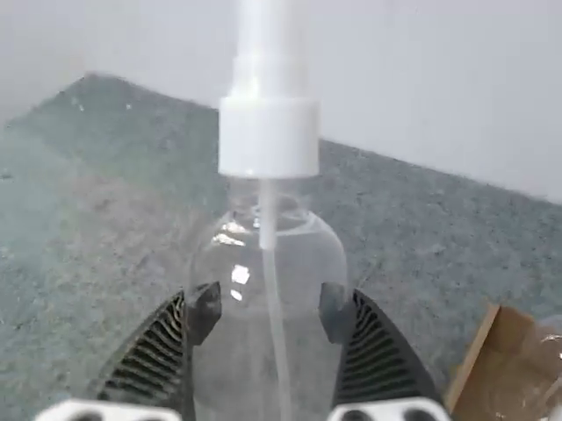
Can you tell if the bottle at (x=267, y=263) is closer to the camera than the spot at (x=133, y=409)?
No.
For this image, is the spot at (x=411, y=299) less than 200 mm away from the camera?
No.
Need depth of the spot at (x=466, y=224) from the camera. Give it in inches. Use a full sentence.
The spot at (x=466, y=224) has a depth from the camera of 18.2 in.
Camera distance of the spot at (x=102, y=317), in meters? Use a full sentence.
In this image, the depth of the spot at (x=102, y=317) is roughly 0.378 m.
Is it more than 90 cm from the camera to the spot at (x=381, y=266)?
No.
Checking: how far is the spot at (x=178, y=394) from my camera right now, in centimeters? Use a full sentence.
From the viewpoint of this photo, the spot at (x=178, y=394) is 8.5 cm away.
